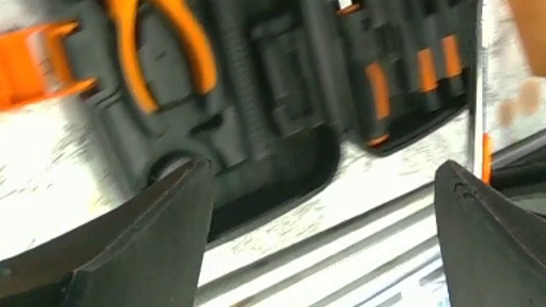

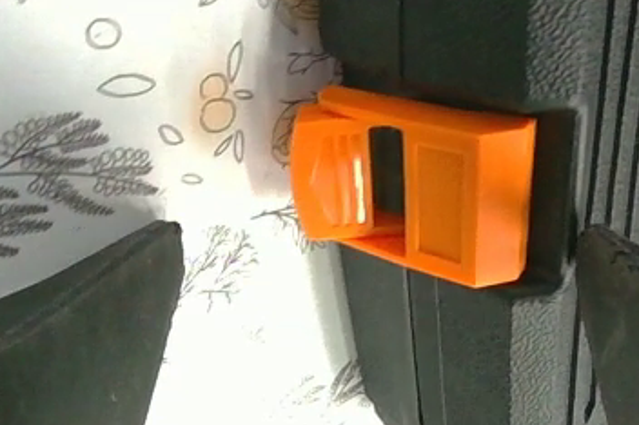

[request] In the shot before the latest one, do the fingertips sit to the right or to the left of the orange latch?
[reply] right
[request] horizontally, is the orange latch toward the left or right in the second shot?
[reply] right
